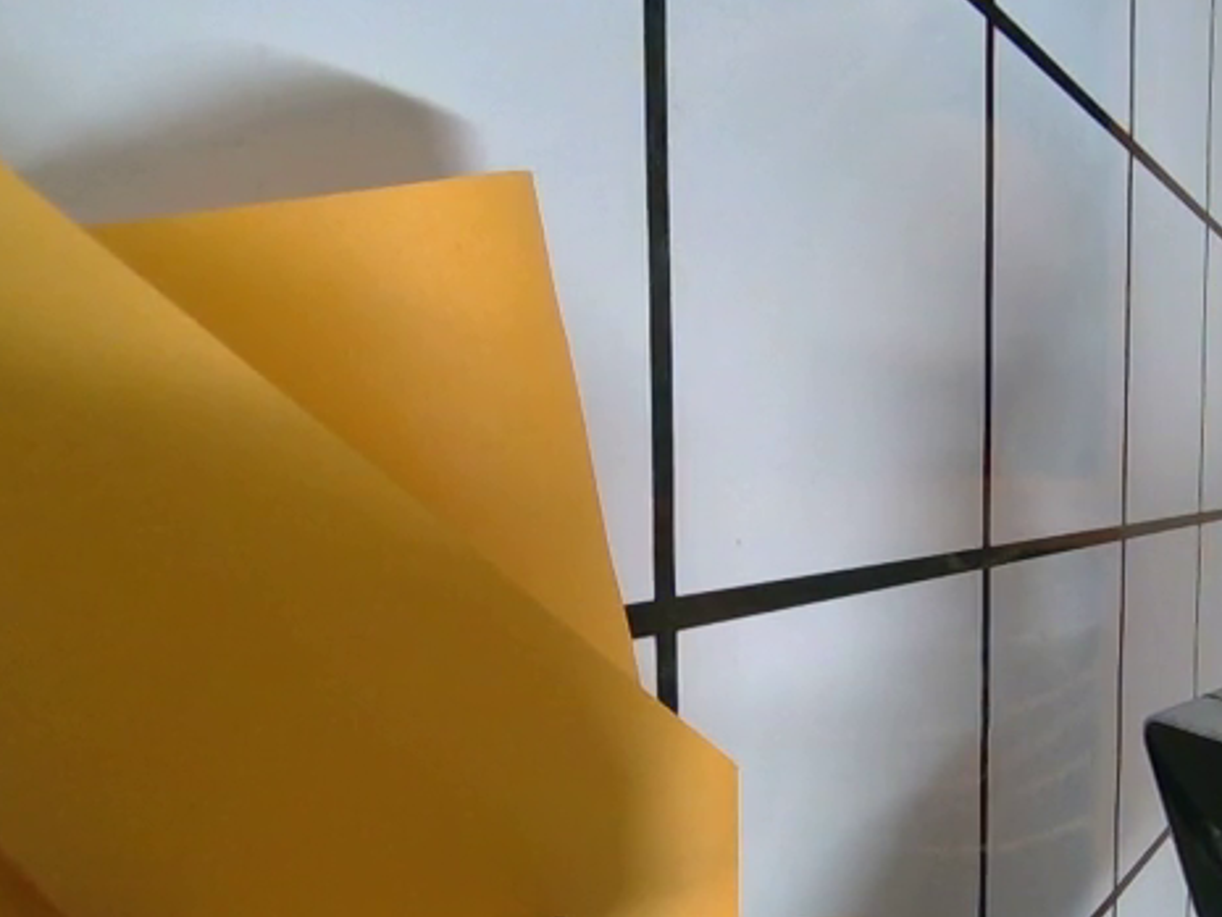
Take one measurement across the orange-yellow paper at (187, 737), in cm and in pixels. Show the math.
Physical size ≈ 3.6 cm
Edge pixels: (53, 900), (395, 487)
Apparent size = √((395 - 53)² + (900 - 487)²) = 536 px
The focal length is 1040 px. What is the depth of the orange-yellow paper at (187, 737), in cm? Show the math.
Distance = focal length × physical size / apparent size = 1040 × 3.6 / 536 = 7.0 cm
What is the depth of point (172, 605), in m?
0.068
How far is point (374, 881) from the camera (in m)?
0.081
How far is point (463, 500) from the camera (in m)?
0.091
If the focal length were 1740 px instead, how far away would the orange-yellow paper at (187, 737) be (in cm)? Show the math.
Distance = focal length × physical size / apparent size = 1740 × 3.6 / 536 = 11.7 cm
